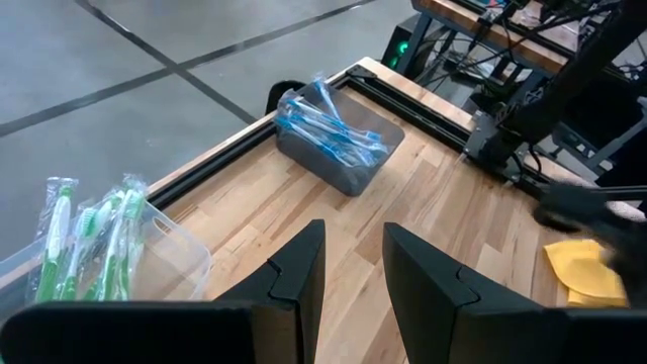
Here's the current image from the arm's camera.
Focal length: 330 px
### how far away is the spot at pixel <287, 139> from the camera in this shot
Answer in feet.
1.8 feet

### how far away is the spot at pixel <110, 80> from the camera in this shot
Answer in feet.
6.1 feet

### how far away is the spot at pixel <153, 110> from the camera in this shot
Answer in feet.
5.9 feet

### how far away is the spot at pixel <527, 57> from the camera in this shot
Answer in feet.
4.9 feet

### how far away is the spot at pixel <31, 299> from the camera in this shot
Answer in feet.
1.0 feet

